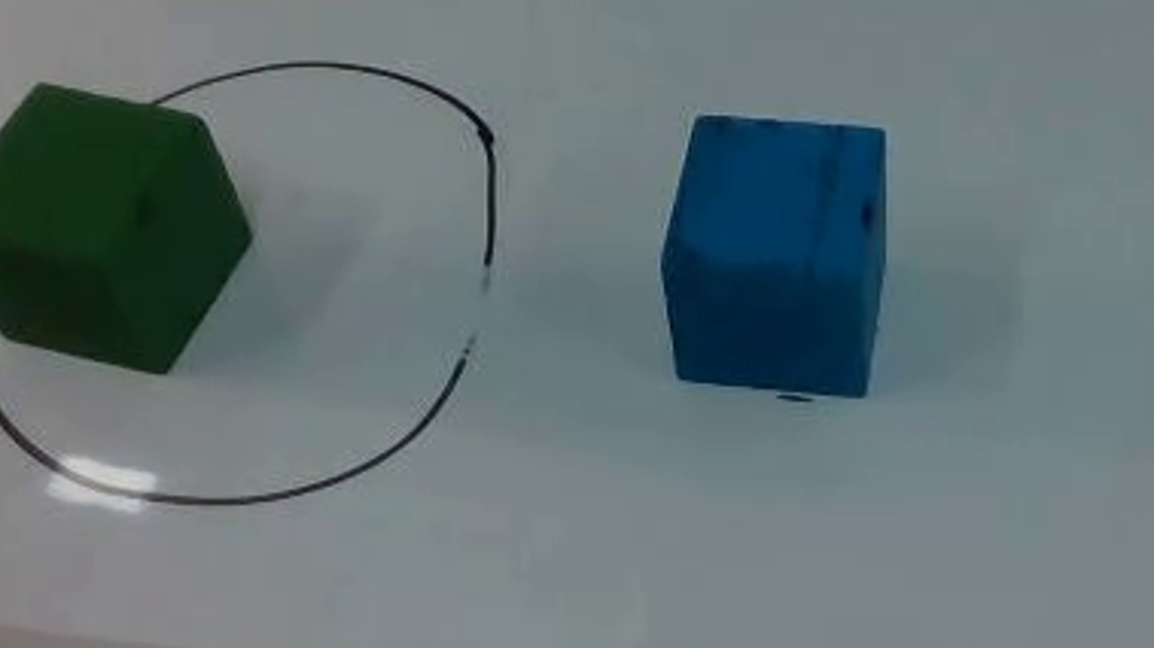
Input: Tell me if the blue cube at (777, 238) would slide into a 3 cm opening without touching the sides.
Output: Nope.
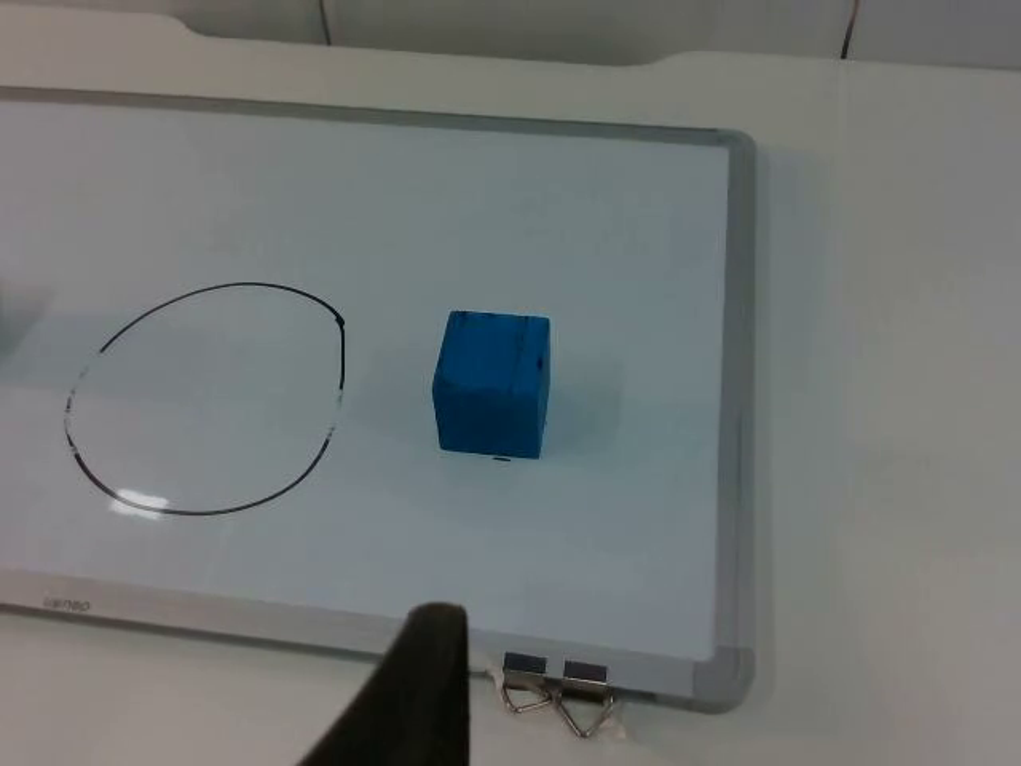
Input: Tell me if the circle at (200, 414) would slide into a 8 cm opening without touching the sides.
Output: Nope.
